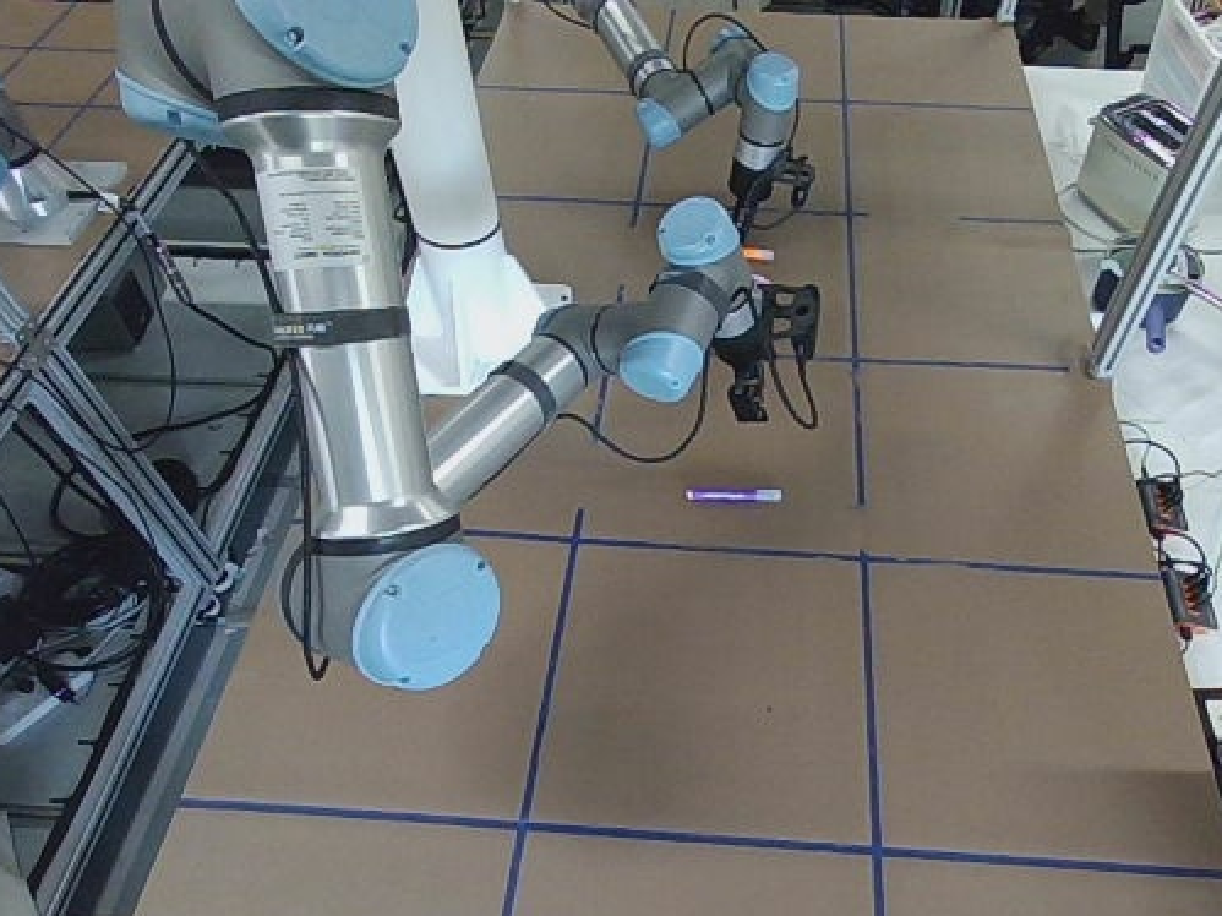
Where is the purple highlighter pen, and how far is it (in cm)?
(699, 493), 129.2 cm
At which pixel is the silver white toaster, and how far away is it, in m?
(1132, 145), 1.741 m
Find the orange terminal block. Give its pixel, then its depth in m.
(1186, 586), 1.287 m
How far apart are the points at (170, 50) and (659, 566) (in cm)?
77.0
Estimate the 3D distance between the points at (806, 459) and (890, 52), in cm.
127.6
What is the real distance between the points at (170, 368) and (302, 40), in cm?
229.0
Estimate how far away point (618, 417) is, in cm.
139.6
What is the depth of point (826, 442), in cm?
135.7
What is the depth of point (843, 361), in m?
1.46
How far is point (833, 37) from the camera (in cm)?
208.0
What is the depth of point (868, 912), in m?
0.97
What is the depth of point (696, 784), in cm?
104.8
